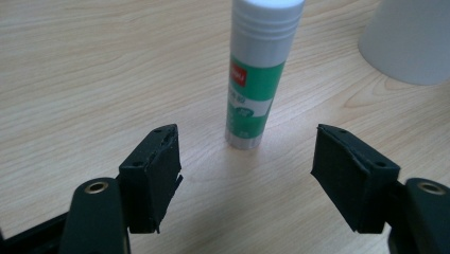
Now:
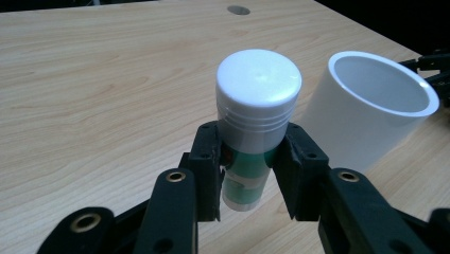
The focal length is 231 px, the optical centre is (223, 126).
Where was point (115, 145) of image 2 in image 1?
[167, 41]
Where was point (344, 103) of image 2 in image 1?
out of view
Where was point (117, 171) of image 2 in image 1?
[171, 63]
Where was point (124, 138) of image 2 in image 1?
[176, 35]
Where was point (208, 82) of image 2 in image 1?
out of view
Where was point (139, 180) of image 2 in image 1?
[194, 71]
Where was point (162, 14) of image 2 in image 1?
out of view
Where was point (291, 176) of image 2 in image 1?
on the gripper
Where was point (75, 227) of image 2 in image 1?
on the gripper
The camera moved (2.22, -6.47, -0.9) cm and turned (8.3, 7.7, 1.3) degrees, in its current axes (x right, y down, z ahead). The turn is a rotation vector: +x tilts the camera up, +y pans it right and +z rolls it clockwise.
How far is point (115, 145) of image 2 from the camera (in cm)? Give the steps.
Match in image 1: (167, 41)
Lens distortion: small
Without the rotation = (167, 41) rotated by (-8.3, -7.7, -1.3) degrees = (134, 76)
Disparity in y = 76 - 145 = -69 px
Pixels from centre = 76 - 126 = -50 px
Depth = (focal length * move down - pixels from centre * move ahead) / disparity = (231 * (-6.47) - (-50) * (-0.9)) / (-69) = (-1494.57 - 45) / (-69) = -1539.57 / (-69) = 22.3 cm
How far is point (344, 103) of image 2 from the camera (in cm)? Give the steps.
Match in image 1: out of view, so can't triangulate
Depth ~ 17.1 cm
